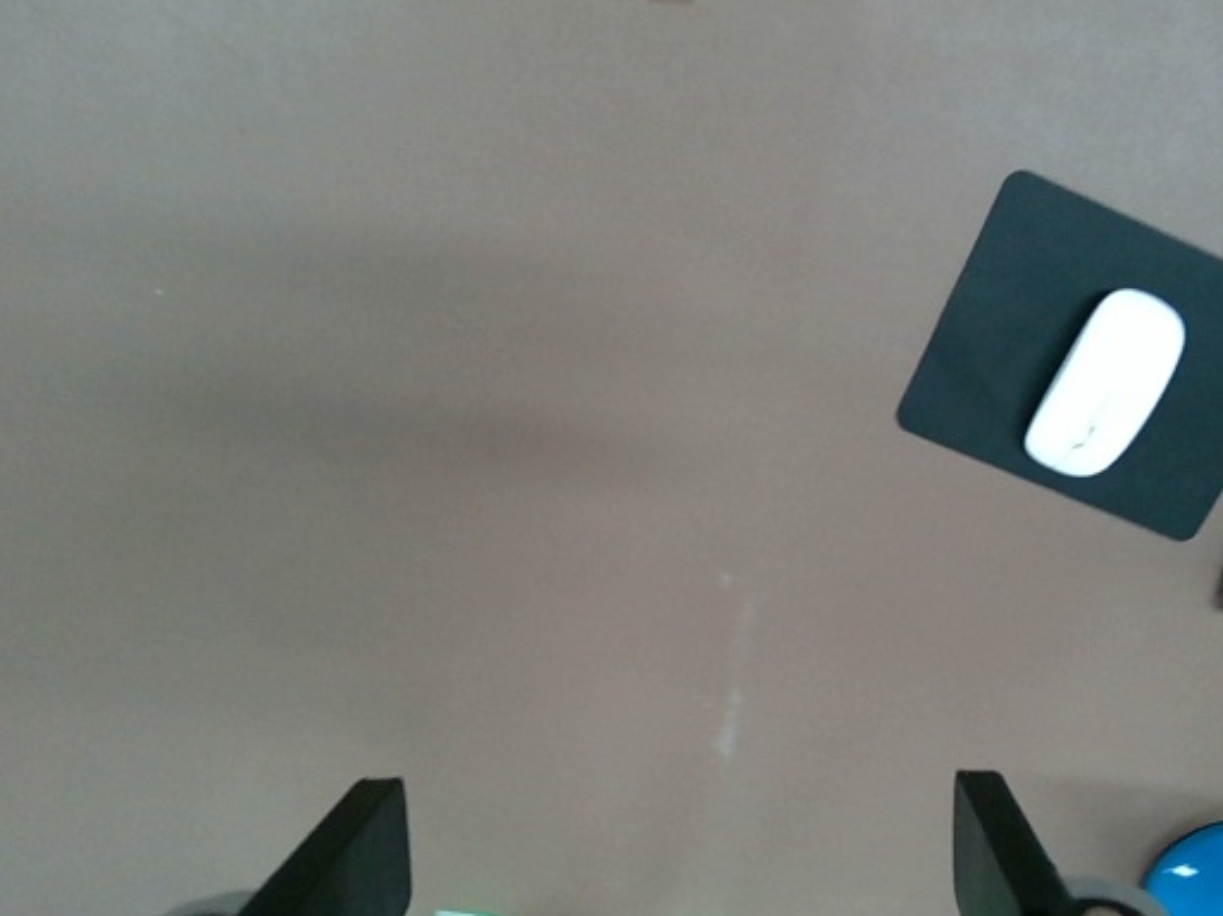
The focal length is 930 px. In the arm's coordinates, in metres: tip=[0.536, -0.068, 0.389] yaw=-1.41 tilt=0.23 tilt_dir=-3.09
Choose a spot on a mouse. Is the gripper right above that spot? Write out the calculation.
Mouse: at (1114, 373)
Where the gripper would land: (741, 334)
Error right in the image ≈ 0.211 m
Error up in the image ≈ -0.021 m
Image right, in the arm's axes = (cos(yaw), sin(yaw)) = (cos(-1.41), sin(-1.41)) = (0.160, -0.987)
Image up, in the arm's axes = (-sin(yaw), cos(yaw)) = (0.987, 0.160)
Move = error right · image right + error up · image up = 0.211 · (0.160, -0.987) + (-0.021) · (0.987, 0.160) = (0.013, -0.212) m
Goal = tip + move = (0.536, -0.068) + (0.013, -0.212) = (0.549, -0.280) m
Length of the move = √(0.013² + (-0.212)²) = 0.212 m
Lined up (within 0.02 m)? 0.212 ≥ 0.02, so no
